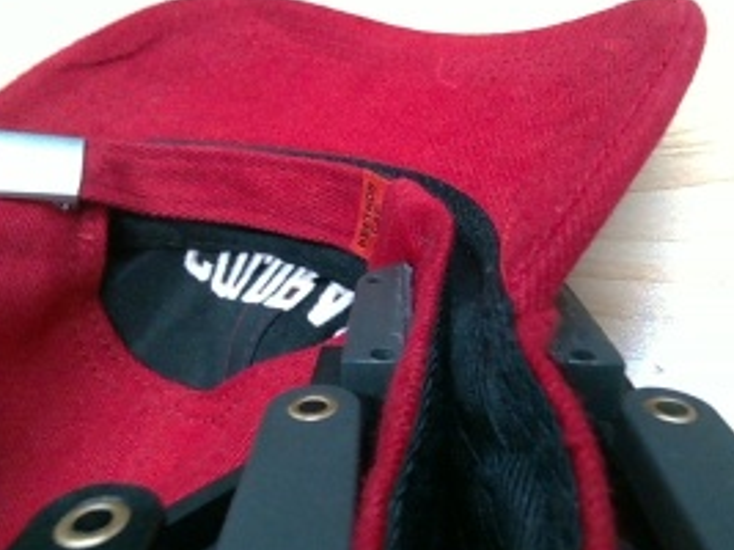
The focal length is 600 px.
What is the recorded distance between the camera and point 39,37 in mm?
282

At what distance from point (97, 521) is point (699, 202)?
146mm

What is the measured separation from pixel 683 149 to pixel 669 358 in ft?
0.209

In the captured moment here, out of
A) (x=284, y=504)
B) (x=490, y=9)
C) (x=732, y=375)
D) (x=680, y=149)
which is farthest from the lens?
(x=490, y=9)

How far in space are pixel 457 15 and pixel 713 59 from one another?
89mm

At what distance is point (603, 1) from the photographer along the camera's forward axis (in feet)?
0.658

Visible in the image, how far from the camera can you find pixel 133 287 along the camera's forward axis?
0.177 metres

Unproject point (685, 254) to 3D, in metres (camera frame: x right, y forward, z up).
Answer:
(0.077, 0.139, 0.005)

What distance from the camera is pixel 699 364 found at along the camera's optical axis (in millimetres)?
123

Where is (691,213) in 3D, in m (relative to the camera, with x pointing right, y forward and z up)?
(0.082, 0.145, 0.016)

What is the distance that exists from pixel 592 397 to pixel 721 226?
90 millimetres

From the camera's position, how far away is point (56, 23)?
271 millimetres

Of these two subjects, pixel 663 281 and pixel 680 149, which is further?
pixel 680 149

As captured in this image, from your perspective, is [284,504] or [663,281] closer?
[284,504]

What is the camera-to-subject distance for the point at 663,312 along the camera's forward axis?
132 millimetres

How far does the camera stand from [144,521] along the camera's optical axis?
0.060 metres

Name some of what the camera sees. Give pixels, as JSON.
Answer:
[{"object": "metal clasp", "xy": [28, 166]}]

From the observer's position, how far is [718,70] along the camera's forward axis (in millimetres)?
169
